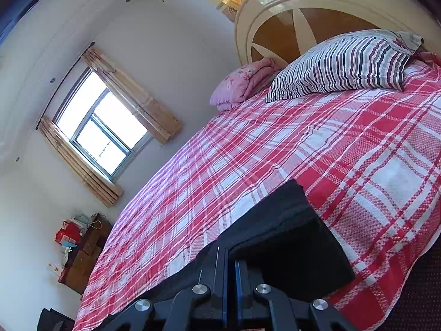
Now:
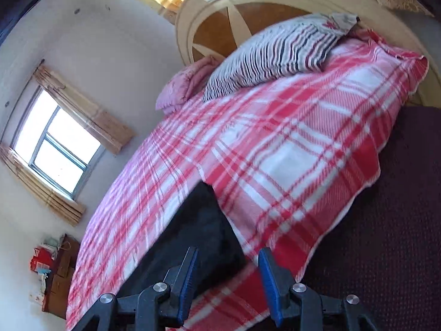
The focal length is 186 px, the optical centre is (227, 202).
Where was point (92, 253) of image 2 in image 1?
[126, 238]
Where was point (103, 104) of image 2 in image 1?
[153, 93]
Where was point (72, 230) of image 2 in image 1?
[106, 211]
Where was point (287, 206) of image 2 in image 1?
[401, 225]
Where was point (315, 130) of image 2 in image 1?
[418, 151]
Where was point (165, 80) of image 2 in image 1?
[219, 77]
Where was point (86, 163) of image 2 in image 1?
[130, 148]
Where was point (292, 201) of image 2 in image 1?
[405, 221]
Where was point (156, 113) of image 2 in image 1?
[208, 109]
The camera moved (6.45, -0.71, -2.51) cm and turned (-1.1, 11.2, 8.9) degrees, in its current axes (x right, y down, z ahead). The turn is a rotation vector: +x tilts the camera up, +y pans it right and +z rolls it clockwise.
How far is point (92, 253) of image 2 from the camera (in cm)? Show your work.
Match in image 1: (126, 238)
Lens distortion: too large to triangulate
Depth ≈ 65.9 cm
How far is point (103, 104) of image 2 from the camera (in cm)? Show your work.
Match in image 1: (153, 93)
Lens distortion: too large to triangulate
Depth ≈ 159.0 cm
